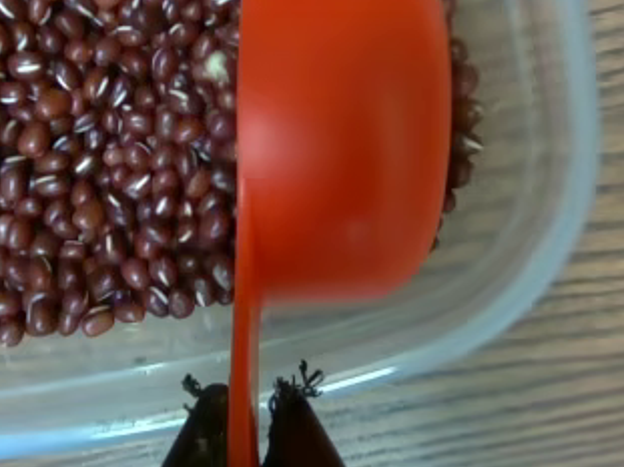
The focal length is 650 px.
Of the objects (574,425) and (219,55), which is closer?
(219,55)

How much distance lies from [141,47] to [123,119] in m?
0.016

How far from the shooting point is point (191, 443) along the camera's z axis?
7.4 cm

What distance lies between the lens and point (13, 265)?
143mm

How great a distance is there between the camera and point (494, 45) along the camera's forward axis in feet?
0.568

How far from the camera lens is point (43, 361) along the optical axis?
0.192 metres

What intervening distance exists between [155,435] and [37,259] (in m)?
0.080

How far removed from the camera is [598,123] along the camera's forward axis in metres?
0.180

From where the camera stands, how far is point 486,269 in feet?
0.622

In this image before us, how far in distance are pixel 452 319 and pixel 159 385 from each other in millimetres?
88

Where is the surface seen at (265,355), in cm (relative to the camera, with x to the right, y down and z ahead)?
(-1.4, 3.5, 19.3)

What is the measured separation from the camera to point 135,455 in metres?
0.201

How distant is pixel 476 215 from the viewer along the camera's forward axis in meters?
0.185

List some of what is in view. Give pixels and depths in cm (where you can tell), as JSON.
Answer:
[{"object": "scoop", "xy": [346, 127]}, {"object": "tub", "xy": [546, 127], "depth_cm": 17.9}]

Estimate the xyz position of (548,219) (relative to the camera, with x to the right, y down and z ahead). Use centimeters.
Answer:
(6.6, -0.4, 18.6)

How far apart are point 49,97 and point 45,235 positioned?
0.031 metres

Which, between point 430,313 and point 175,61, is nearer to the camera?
point 175,61
